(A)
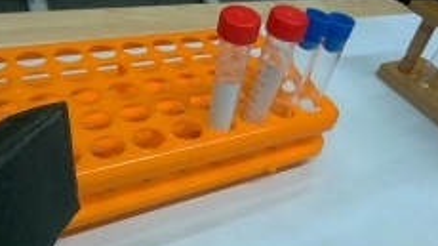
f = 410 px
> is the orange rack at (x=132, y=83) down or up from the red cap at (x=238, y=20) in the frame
down
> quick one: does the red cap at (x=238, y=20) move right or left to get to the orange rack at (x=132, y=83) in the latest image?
left
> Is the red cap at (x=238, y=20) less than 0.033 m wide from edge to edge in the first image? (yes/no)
yes
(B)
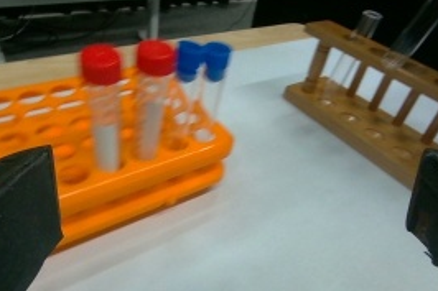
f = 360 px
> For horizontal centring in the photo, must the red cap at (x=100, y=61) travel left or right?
right
